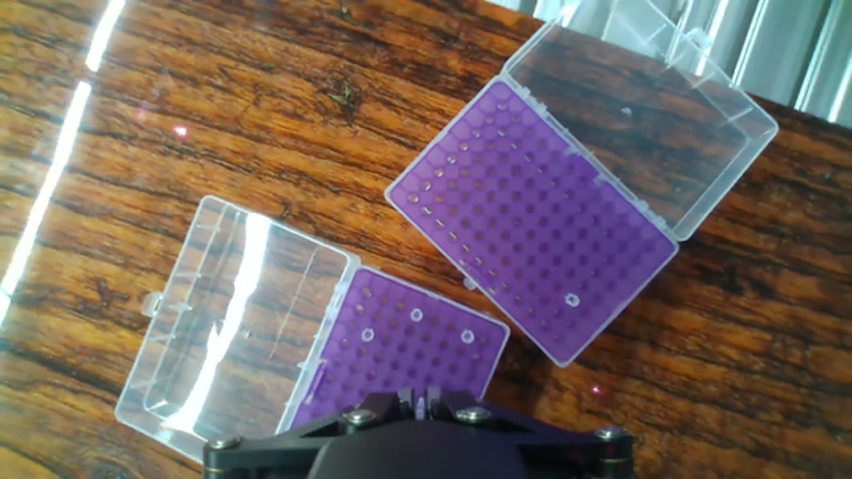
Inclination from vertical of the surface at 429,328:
89°
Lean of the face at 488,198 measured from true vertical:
89°
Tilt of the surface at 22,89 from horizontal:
0°
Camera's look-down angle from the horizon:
89°
